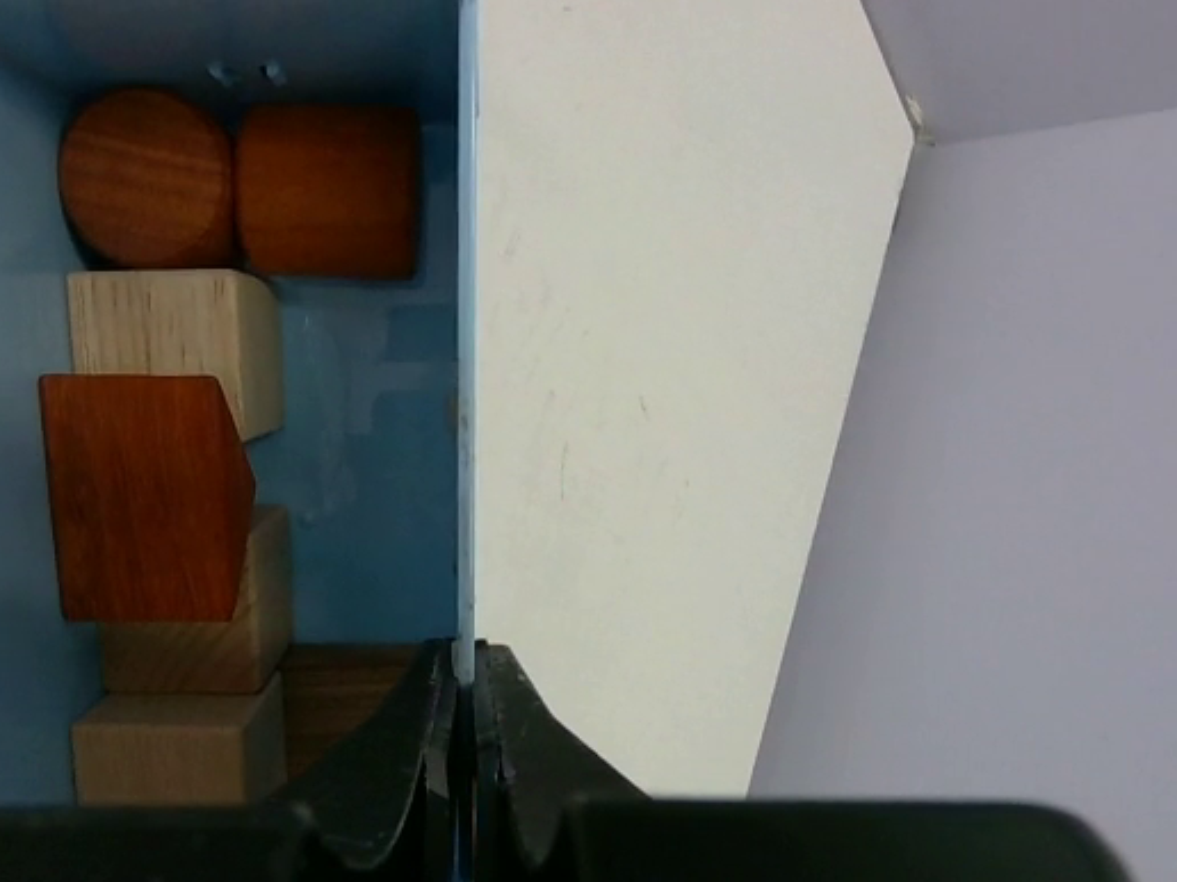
the reddish round-topped block at (x=144, y=176) camera range ... 157 millimeters
the reddish cylinder at (x=329, y=192) width estimate ... 33 millimeters
width (the reddish round-topped block at (x=144, y=176)) ... 30 millimeters
further back: the orange-brown block at (x=147, y=495) or the light blue box at (x=356, y=427) ... The light blue box
